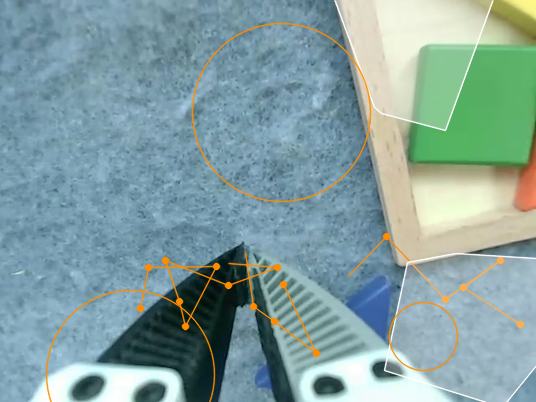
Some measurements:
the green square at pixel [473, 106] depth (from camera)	0.11 m
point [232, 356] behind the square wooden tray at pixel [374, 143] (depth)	0.03 m
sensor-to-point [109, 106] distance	0.13 m
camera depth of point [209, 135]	0.13 m
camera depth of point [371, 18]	0.11 m
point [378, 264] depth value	0.14 m
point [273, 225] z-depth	0.14 m
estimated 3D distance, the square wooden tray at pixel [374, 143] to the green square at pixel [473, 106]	0.03 m
